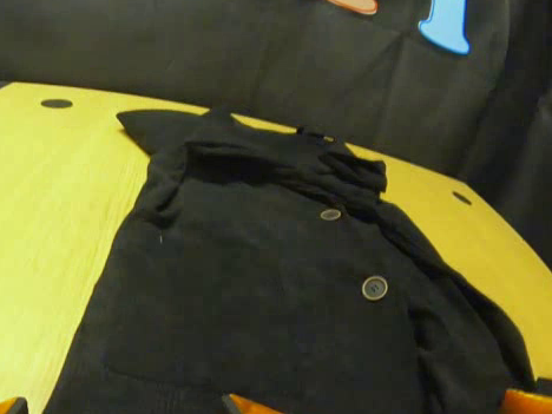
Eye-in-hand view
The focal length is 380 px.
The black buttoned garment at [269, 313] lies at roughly 0.240 metres from the camera.
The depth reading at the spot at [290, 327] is 0.235 metres.
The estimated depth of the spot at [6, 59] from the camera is 0.569 metres.
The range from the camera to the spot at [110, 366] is 0.152 metres.
